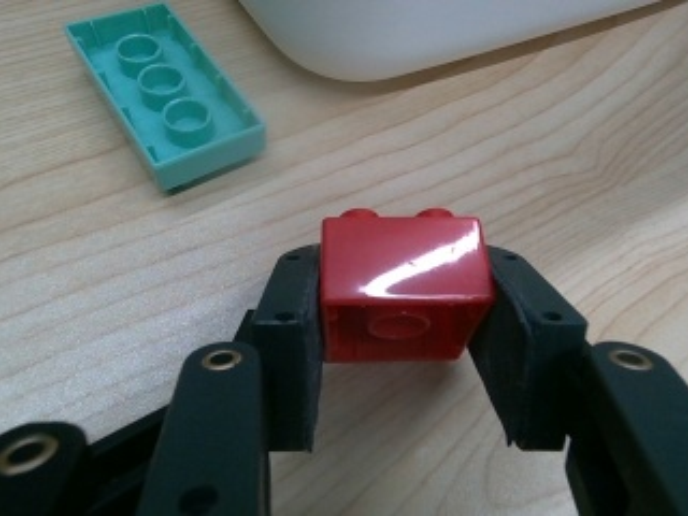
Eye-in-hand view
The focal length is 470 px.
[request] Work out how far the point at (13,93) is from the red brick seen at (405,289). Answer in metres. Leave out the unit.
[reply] 0.14
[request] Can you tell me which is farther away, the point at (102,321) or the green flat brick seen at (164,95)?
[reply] green flat brick seen at (164,95)
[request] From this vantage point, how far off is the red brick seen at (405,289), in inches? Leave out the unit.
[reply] 3
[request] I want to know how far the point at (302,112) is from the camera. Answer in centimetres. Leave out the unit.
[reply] 15
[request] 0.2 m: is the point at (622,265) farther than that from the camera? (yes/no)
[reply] No
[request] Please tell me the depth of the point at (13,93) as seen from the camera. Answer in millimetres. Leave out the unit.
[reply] 140
